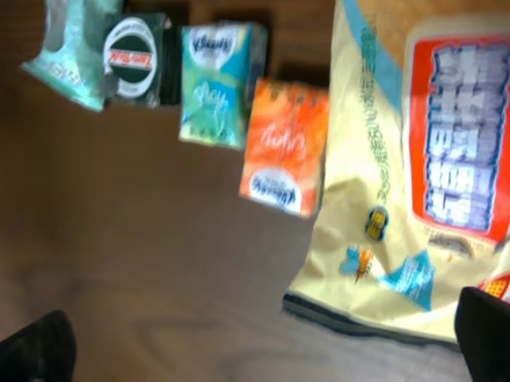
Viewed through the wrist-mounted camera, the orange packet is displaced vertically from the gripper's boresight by 0.02 m up.
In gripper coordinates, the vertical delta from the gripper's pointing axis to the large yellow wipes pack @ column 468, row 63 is 0.06 m up.
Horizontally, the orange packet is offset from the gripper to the right.
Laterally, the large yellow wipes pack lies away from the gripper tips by 0.08 m to the right.
